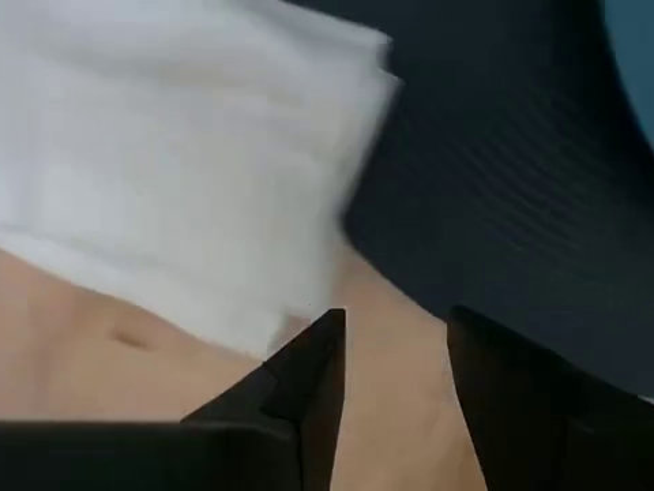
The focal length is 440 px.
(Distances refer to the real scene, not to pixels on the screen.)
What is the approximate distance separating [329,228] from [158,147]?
0.071 m

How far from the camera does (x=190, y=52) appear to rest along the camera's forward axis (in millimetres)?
161

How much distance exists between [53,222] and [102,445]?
18.1 centimetres

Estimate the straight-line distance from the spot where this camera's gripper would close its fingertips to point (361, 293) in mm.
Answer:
69

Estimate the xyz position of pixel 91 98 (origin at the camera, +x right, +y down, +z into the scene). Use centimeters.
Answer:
(-8.7, -5.5, 17.0)

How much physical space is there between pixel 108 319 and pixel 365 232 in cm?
12.0

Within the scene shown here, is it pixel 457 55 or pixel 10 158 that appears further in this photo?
pixel 10 158

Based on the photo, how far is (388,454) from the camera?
0.197 meters

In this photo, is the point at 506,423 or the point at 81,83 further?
the point at 81,83

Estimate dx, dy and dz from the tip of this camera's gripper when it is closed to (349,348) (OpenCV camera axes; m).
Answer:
(-0.008, 0.023, 0.076)

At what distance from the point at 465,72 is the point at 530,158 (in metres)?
0.037

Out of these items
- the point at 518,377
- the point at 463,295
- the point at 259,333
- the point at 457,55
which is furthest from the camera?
the point at 259,333

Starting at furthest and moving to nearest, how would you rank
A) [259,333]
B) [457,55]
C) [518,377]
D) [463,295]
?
[259,333], [463,295], [457,55], [518,377]

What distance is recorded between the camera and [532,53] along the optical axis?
141 millimetres

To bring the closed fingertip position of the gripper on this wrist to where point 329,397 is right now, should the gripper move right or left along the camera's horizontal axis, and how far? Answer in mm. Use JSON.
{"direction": "left", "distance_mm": 17}

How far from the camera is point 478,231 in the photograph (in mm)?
158

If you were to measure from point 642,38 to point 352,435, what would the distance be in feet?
0.604

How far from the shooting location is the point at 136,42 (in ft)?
0.533

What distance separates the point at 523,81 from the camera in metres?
0.144

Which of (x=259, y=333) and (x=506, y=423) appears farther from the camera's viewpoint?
(x=259, y=333)

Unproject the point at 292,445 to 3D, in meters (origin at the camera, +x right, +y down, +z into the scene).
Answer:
(-0.004, 0.024, 0.054)

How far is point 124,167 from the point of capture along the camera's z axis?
17.6 cm

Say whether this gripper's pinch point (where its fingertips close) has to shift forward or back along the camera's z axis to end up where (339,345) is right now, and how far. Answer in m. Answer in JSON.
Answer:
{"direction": "back", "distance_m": 0.022}

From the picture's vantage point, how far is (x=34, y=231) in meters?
0.190

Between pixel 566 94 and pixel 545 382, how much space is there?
11.7 cm

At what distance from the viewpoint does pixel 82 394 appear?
21.0 centimetres

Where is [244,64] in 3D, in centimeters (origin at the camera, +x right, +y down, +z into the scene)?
(-2.9, -6.4, 15.8)
